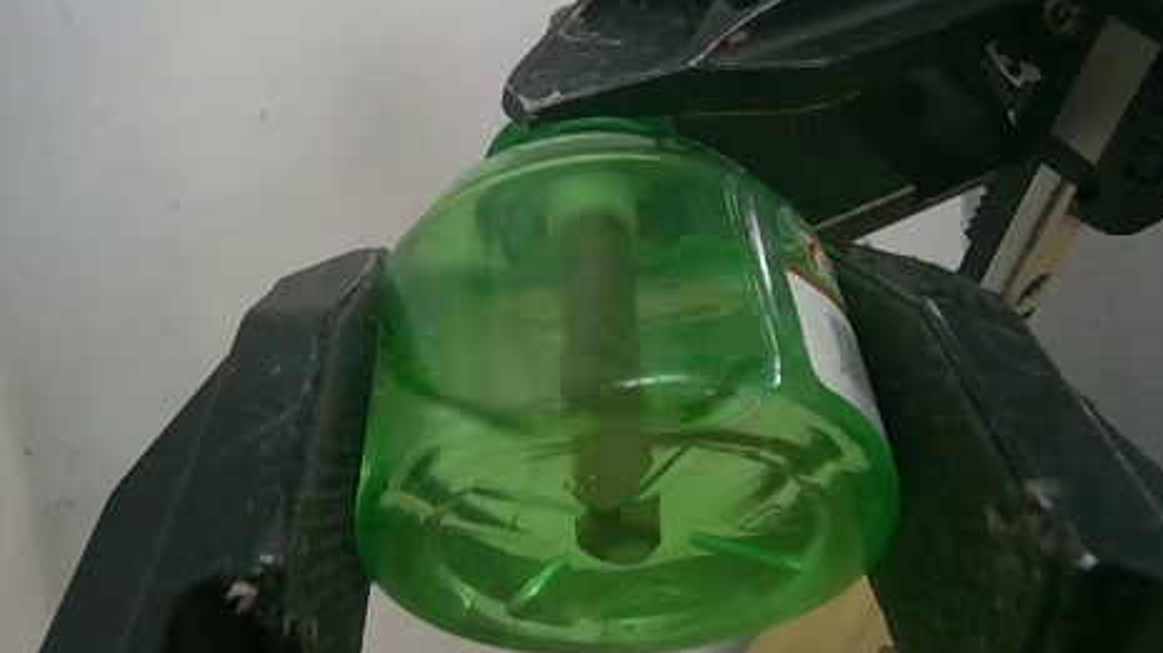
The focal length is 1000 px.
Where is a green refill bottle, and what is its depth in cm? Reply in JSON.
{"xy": [629, 456], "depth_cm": 7.4}
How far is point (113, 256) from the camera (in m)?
0.20
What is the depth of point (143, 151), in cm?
20.1
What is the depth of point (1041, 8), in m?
0.11
